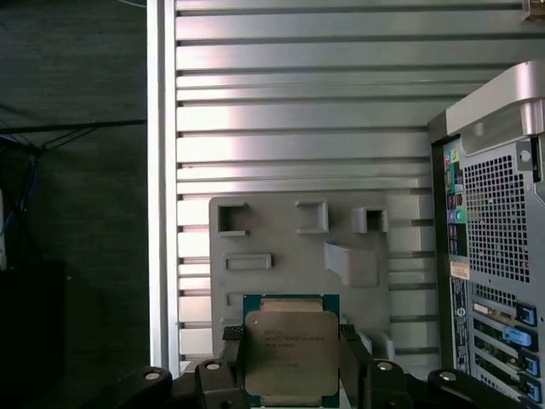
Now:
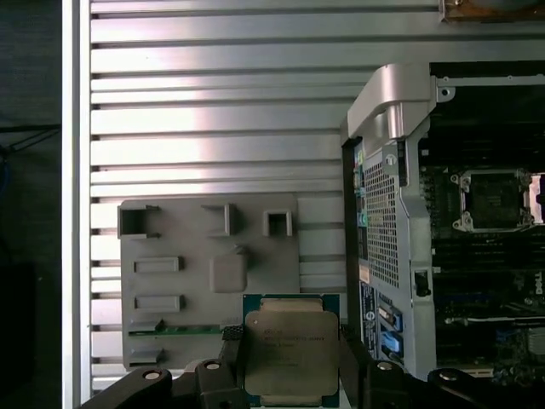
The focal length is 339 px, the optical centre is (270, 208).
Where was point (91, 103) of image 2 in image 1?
[177, 100]
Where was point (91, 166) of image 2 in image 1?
[177, 163]
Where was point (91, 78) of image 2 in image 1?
[176, 75]
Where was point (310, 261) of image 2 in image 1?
[398, 257]
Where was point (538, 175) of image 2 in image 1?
out of view
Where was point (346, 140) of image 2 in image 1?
[440, 137]
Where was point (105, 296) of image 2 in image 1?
[191, 293]
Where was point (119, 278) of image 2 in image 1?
[208, 275]
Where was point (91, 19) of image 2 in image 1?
[176, 16]
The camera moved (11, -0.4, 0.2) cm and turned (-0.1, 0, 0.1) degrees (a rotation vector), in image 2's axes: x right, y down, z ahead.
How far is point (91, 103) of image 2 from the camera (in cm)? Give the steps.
In image 1: (177, 100)
Lens distortion: small
With the camera's turn undone = (177, 100) rotated by (0.1, 0, -0.1) degrees = (177, 100)
Shift in x = 177 - 91 = 86 px
Pixels from centre = 177 - 270 = -93 px
Depth = (focal length × move right - pixels from centre × move ahead) / shift = (339 × 11 - (-93) × 0.2) / 86 = (3729 - (-18.6)) / 86 = 3747.6 / 86 = 43.6 cm
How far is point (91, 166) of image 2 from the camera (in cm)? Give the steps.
In image 1: (177, 163)
Lens distortion: small
With the camera's turn undone = (177, 163) rotated by (0.1, 0, -0.1) degrees = (177, 163)
Shift in x = 177 - 91 = 86 px
Pixels from centre = 177 - 270 = -93 px
Depth = (focal length × move right - pixels from centre × move ahead) / shift = (339 × 11 - (-93) × 0.2) / 86 = (3729 - (-18.6)) / 86 = 3747.6 / 86 = 43.6 cm
